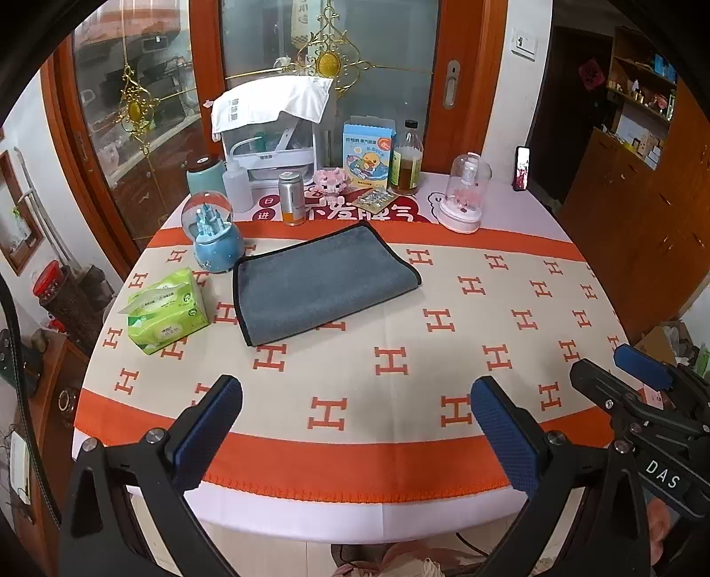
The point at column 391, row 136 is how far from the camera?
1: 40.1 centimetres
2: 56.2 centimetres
2: 56.2 centimetres
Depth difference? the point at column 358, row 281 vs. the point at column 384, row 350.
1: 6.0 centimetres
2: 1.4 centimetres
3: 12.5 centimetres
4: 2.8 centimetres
1: 6.0 centimetres
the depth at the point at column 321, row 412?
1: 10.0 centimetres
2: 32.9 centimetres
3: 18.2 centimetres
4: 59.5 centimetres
2: 32.9 centimetres
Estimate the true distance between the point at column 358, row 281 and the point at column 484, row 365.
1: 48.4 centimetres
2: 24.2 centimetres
2: 24.2 centimetres
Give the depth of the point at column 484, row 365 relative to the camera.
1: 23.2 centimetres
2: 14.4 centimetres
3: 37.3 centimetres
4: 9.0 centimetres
3: 37.3 centimetres
